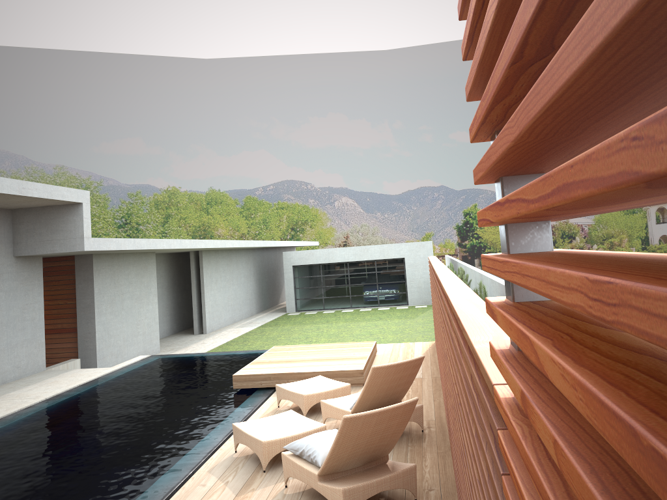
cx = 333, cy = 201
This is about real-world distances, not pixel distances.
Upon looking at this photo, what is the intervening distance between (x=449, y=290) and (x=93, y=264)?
12.3 meters

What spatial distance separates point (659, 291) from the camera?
0.95 feet

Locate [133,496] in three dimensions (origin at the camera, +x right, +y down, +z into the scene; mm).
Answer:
(-1758, 2597, 5069)

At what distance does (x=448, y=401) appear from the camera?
507 centimetres

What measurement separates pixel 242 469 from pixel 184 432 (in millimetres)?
1648

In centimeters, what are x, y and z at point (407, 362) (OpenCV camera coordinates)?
(78, 169, 604)

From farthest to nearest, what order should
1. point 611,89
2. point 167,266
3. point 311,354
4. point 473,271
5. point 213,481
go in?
point 167,266, point 473,271, point 311,354, point 213,481, point 611,89

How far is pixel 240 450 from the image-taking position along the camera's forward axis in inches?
239

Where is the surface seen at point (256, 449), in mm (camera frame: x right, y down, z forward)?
(-739, 2374, 5512)

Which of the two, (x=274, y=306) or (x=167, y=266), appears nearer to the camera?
(x=167, y=266)

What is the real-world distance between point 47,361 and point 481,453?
14.8 metres

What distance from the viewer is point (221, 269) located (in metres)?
22.6

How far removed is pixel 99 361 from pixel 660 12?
15.1m

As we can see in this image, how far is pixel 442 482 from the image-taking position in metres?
4.88

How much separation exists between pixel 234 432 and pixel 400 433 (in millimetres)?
2106

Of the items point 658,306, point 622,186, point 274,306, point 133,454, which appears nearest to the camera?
point 658,306

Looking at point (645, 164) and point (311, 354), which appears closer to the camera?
point (645, 164)

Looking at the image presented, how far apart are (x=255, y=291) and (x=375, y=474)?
22.8 m

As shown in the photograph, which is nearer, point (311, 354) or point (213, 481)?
point (213, 481)

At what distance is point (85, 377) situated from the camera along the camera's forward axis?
35.0 feet

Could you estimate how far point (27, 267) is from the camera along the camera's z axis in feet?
37.8

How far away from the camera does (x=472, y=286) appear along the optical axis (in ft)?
60.9

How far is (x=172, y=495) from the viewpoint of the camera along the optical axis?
5.11m
